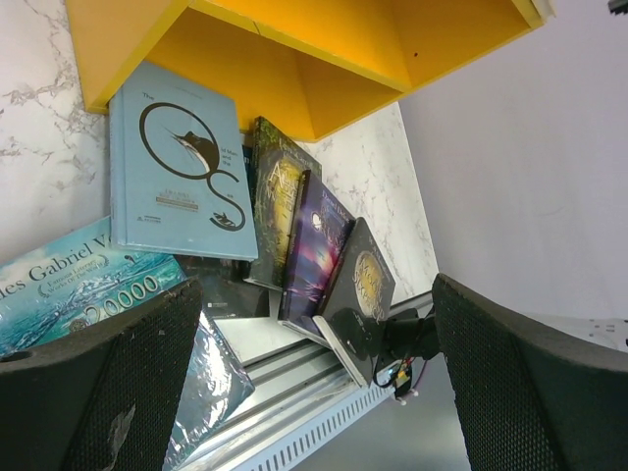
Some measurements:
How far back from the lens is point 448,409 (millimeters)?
763 millimeters

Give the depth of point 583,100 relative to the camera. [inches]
28.0 inches

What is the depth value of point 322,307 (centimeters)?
48.6 centimeters

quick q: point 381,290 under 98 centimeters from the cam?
yes

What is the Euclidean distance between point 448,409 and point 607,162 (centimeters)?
55.6 centimeters

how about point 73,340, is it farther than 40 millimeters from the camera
yes

